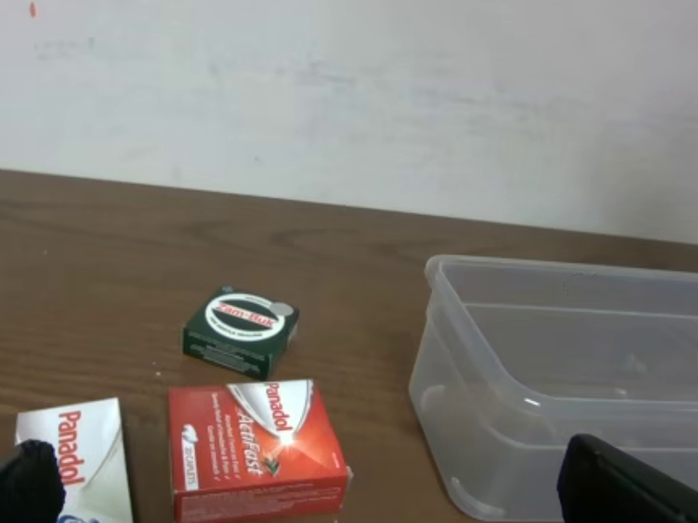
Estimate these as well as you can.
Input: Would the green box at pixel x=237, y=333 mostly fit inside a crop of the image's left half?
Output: yes
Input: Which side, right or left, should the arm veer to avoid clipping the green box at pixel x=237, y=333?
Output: right
